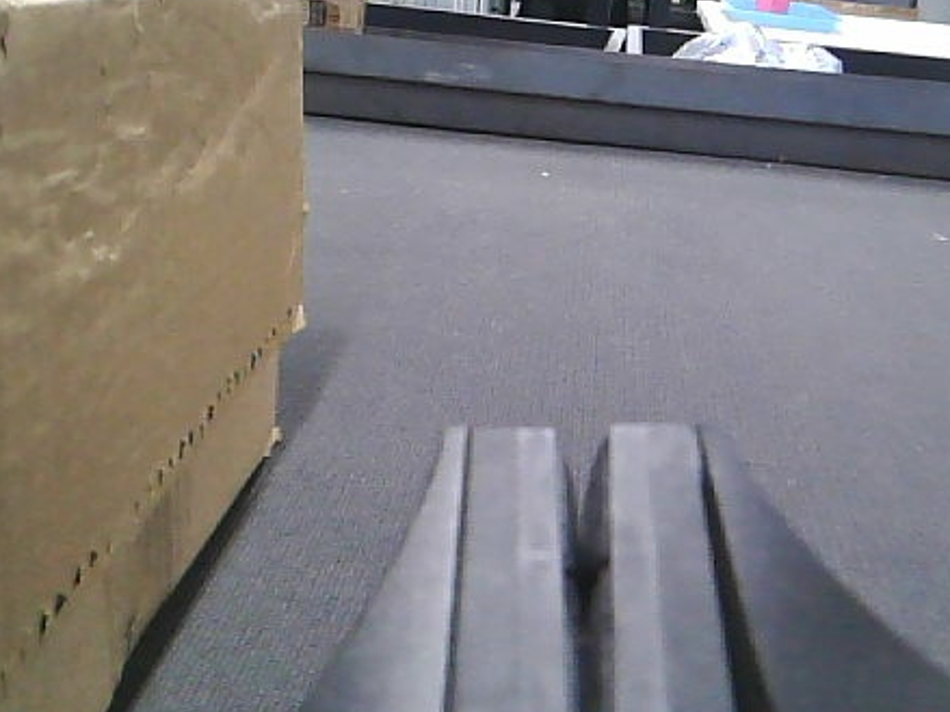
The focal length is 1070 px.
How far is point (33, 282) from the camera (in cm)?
22.2
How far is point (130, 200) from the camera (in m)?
0.269
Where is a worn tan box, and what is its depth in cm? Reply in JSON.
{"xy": [85, 317], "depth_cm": 24.4}
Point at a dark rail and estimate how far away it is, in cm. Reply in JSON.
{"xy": [797, 109], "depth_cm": 95.0}
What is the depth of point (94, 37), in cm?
24.4
